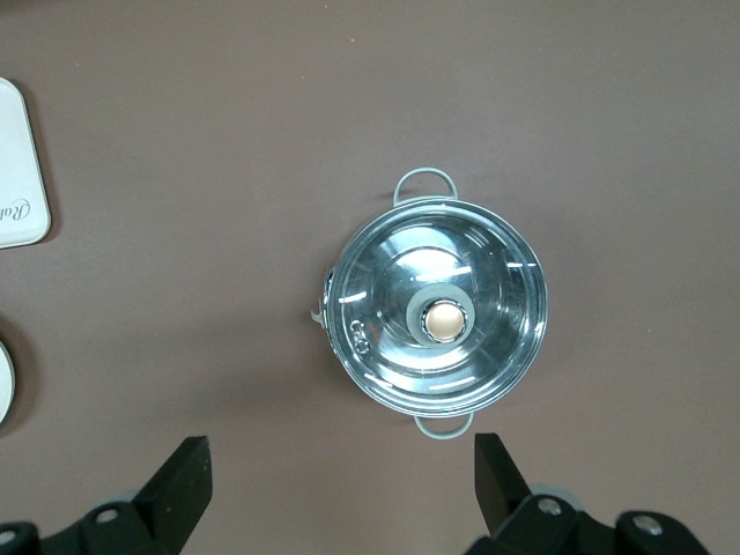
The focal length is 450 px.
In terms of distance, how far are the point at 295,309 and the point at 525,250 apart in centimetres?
31.0

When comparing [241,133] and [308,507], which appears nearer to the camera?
[241,133]

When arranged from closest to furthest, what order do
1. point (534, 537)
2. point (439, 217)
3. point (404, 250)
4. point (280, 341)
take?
point (534, 537) < point (439, 217) < point (404, 250) < point (280, 341)

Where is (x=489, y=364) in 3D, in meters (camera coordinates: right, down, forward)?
(0.139, 0.102, 0.532)

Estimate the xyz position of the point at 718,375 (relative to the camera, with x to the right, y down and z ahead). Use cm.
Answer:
(48.6, 13.5, 62.3)

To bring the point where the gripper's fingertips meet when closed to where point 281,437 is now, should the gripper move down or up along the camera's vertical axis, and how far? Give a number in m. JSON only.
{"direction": "down", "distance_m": 0.165}

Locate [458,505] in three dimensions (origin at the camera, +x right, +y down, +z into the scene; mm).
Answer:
(124, 328, 643)

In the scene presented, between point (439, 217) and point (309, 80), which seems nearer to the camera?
point (439, 217)

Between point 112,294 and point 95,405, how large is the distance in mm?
163

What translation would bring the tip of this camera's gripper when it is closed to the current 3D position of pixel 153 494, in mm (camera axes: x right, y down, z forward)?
(-46, -4, -50)

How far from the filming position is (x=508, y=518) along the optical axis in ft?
0.369

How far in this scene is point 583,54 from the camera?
58.4 cm

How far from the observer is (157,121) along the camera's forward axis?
0.594m

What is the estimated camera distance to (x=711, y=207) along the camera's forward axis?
602 mm

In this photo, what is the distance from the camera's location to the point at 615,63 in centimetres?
58.5

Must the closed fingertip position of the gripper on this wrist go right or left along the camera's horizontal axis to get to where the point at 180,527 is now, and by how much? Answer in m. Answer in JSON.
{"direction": "left", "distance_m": 0.044}

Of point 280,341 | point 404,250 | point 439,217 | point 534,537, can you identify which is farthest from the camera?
point 280,341

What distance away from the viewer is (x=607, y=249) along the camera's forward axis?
608 millimetres

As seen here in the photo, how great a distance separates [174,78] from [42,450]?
0.556 metres

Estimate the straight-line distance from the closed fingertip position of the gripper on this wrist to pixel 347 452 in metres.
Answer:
0.509

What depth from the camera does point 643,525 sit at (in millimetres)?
94

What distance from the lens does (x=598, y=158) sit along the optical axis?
1.957 feet

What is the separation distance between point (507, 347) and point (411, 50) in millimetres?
400

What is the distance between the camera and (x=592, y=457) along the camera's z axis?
63.6 centimetres

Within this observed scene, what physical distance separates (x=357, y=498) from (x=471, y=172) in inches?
19.16

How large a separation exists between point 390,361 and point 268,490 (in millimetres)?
284

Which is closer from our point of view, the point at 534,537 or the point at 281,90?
the point at 534,537
